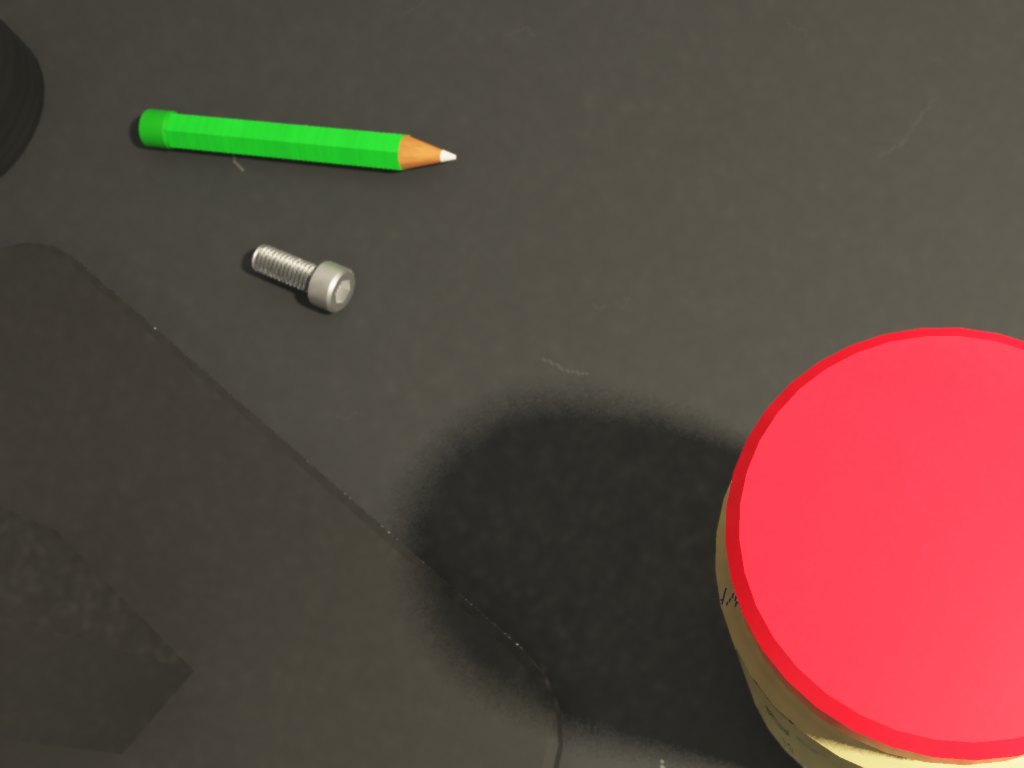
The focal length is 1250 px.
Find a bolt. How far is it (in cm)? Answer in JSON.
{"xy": [307, 277], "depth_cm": 32.8}
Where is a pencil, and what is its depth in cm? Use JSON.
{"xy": [286, 141], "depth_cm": 34.3}
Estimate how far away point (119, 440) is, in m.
0.322
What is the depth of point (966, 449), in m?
0.168
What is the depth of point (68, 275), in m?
0.344
